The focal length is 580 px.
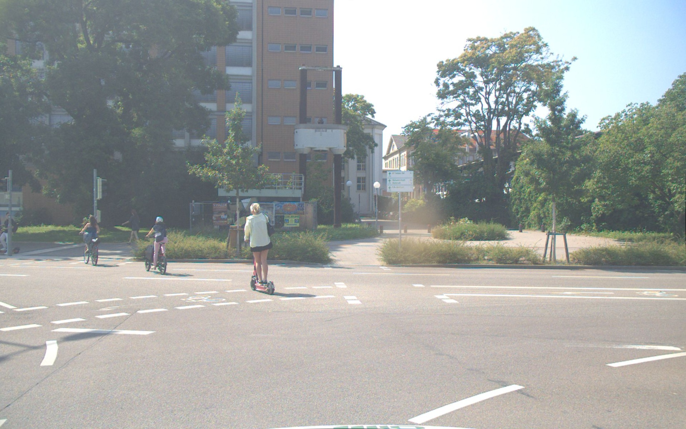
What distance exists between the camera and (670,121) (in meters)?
26.2

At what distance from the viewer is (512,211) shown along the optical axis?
1776 inches

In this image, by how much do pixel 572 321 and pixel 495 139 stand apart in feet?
145

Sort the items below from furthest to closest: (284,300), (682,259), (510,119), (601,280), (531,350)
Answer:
(510,119)
(682,259)
(601,280)
(284,300)
(531,350)

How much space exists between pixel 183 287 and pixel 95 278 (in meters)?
3.80

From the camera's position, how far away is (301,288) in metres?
13.7

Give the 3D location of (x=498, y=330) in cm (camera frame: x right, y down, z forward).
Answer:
(212, 161, 818)

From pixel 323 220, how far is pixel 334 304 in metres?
31.9

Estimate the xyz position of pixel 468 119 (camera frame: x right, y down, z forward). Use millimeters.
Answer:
(11250, -8234, 54220)

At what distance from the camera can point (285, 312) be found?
32.4ft

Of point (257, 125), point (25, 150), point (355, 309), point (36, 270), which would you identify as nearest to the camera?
point (355, 309)

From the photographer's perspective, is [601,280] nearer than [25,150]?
Yes

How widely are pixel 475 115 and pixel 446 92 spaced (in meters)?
3.81

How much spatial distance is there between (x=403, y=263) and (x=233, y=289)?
29.9 ft

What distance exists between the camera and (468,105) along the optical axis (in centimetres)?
5462

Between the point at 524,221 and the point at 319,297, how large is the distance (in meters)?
35.1

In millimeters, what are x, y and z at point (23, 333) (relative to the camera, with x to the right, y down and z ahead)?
(-4498, 1614, 7969)

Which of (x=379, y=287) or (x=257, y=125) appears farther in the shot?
(x=257, y=125)

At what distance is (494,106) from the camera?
2082 inches

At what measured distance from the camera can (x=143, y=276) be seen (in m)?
16.5

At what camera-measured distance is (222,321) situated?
9.03 meters

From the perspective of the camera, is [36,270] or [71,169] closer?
[36,270]

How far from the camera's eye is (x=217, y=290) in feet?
43.1
